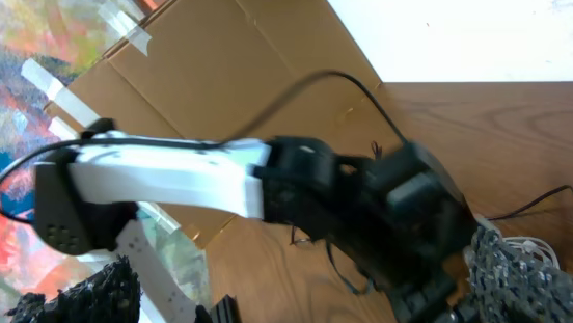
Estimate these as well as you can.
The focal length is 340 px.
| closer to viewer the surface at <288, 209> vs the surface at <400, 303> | The surface at <288, 209> |
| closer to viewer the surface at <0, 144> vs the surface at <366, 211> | The surface at <366, 211> |
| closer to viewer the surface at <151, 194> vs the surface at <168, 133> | The surface at <151, 194> |
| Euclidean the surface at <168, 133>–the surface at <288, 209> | 0.79m |
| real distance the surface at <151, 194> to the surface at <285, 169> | 0.13m |
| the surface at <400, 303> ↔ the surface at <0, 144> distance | 1.04m |
